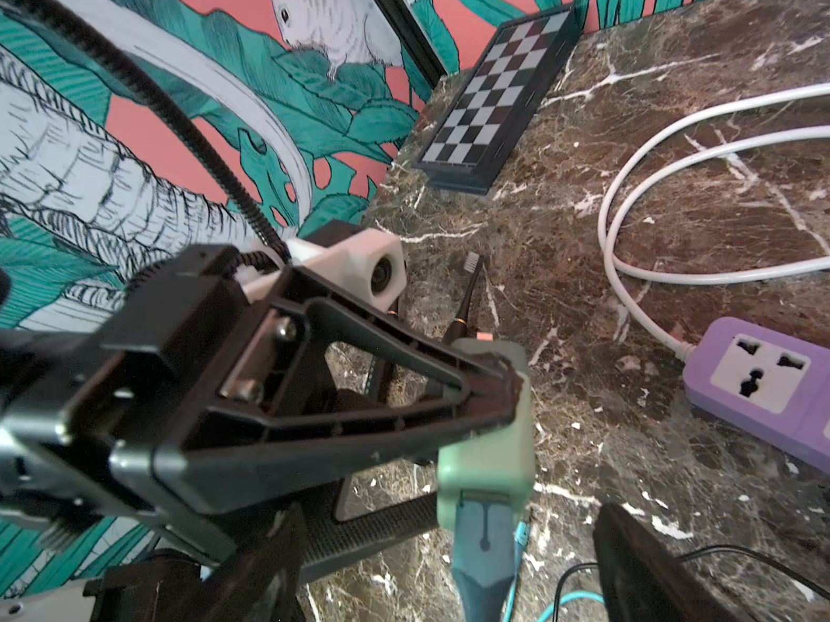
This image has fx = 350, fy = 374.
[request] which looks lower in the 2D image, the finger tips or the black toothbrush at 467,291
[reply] the finger tips
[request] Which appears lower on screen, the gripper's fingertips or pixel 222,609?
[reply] pixel 222,609
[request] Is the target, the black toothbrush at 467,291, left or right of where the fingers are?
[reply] right
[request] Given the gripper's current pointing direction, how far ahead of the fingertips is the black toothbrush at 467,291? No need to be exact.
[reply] about 28 cm
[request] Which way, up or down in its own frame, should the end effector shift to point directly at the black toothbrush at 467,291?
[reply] down
